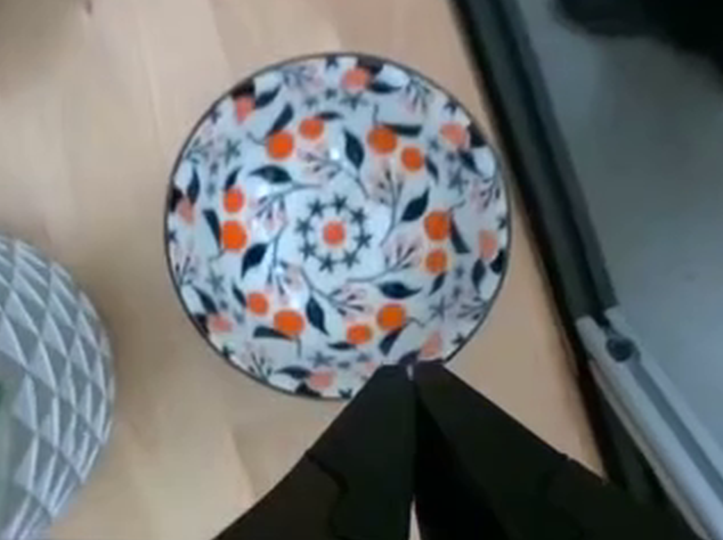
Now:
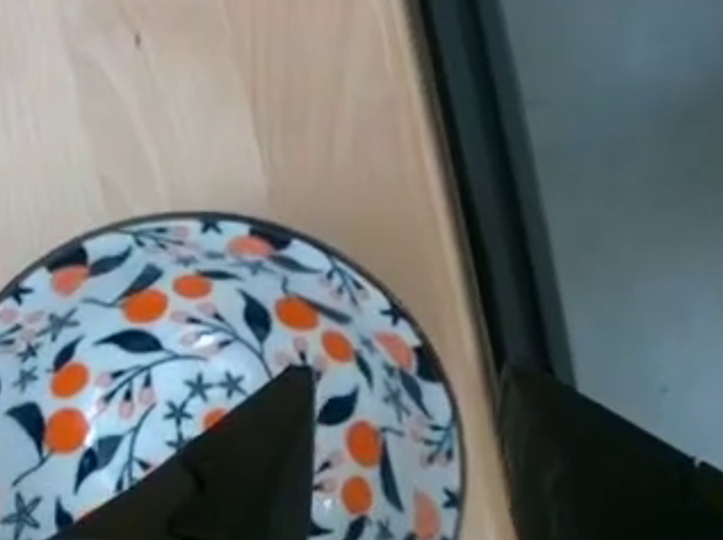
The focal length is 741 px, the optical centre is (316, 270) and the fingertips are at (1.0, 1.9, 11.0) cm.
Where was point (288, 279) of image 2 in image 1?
[378, 106]
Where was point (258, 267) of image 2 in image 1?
[358, 101]
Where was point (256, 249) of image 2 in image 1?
[359, 80]
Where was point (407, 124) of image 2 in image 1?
[436, 9]
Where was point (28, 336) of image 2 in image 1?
[215, 153]
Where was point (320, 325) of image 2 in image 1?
[399, 145]
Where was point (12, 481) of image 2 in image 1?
[207, 259]
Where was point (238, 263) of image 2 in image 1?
[344, 99]
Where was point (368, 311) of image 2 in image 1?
[434, 111]
